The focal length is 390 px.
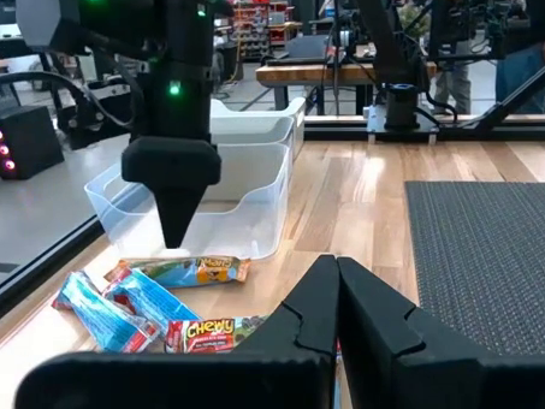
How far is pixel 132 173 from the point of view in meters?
0.269

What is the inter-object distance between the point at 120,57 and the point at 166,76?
0.115ft

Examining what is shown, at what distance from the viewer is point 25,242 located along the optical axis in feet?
7.195

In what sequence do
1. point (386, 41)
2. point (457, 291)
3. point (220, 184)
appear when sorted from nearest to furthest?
point (457, 291) < point (220, 184) < point (386, 41)

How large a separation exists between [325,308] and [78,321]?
341 millimetres

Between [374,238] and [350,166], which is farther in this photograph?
[350,166]

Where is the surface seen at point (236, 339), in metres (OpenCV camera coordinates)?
(-0.025, 0.095, 0.274)

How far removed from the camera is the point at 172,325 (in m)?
0.298

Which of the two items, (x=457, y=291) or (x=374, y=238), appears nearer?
(x=457, y=291)

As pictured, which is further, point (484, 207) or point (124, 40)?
point (484, 207)

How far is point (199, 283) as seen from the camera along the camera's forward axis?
381 mm

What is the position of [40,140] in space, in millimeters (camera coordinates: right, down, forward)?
(-1744, -486, 3092)

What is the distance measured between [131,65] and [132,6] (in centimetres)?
4.5

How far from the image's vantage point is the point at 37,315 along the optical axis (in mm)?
366

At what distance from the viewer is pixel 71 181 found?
2976mm

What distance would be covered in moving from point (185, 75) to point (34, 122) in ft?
10.656

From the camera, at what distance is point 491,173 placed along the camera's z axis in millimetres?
534

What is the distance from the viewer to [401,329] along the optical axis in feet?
0.210

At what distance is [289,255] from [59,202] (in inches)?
103.01

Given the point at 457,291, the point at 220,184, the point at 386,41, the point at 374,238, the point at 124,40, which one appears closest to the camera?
the point at 124,40

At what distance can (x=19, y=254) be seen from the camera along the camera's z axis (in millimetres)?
2078

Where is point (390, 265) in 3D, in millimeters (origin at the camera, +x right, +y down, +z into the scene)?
(115, 59, 370)

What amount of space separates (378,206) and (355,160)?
6.64 inches
